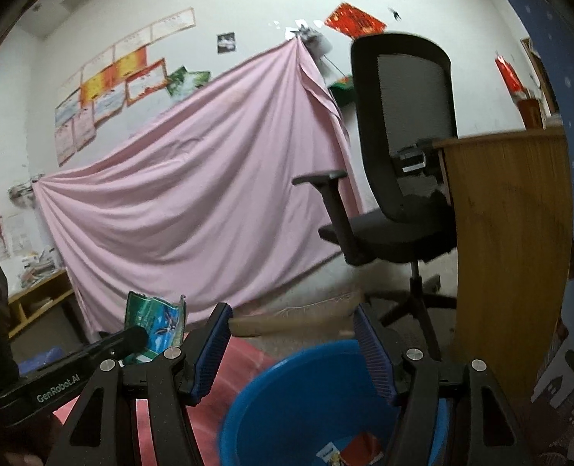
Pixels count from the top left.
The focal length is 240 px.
Depth check: which is nearer the camera, the blue basin at (x=292, y=389) or the surface at (x=483, y=274)?
Answer: the blue basin at (x=292, y=389)
